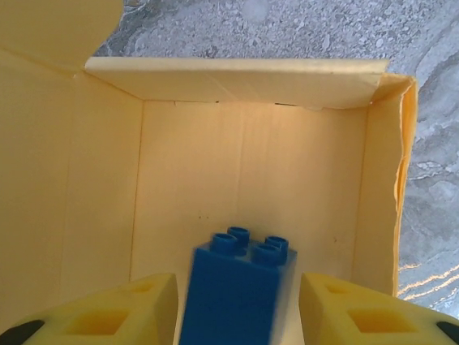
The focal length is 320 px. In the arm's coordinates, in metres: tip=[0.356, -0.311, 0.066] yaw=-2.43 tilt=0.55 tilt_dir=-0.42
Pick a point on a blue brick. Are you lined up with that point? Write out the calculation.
Blue brick: at (233, 300)
Where the gripper would land: (246, 280)
Gap right in the image ≈ -0.004 m
Gap up in the image ≈ -0.007 m
Image right, in the arm's axes = (cos(yaw), sin(yaw)) = (cos(-2.43), sin(-2.43)) = (-0.757, -0.653)
Image up, in the arm's axes = (-sin(yaw), cos(yaw)) = (0.653, -0.757)
Move = gap right · image right + gap up · image up = -0.004 · (-0.757, -0.653) + (-0.007) · (0.653, -0.757) = (-0.002, 0.008) m
New position = tip + move = (0.356, -0.311) + (-0.002, 0.008) = (0.354, -0.303) m
Distance to move = √((-0.002)² + 0.008²) = 0.008 m
Lined up (within 0.02 m)? 0.008 < 0.02, so yes
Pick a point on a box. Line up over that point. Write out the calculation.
Box: at (238, 170)
Where the gripper would land: (246, 280)
Gap right in the image ≈ -0.011 m
Gap up in the image ≈ 0.037 m
Image right, in the arm's axes = (cos(yaw), sin(yaw)) = (cos(-2.43), sin(-2.43)) = (-0.757, -0.653)
Image up, in the arm's axes = (-sin(yaw), cos(yaw)) = (0.653, -0.757)
Move = gap right · image right + gap up · image up = -0.011 · (-0.757, -0.653) + 0.037 · (0.653, -0.757) = (0.032, -0.021) m
New position = tip + move = (0.356, -0.311) + (0.032, -0.021) = (0.388, -0.332) m
Distance to move = √(0.032² + (-0.021)²) = 0.038 m
Lined up before moving (within 0.02 m)? 0.038 ≥ 0.02, so no
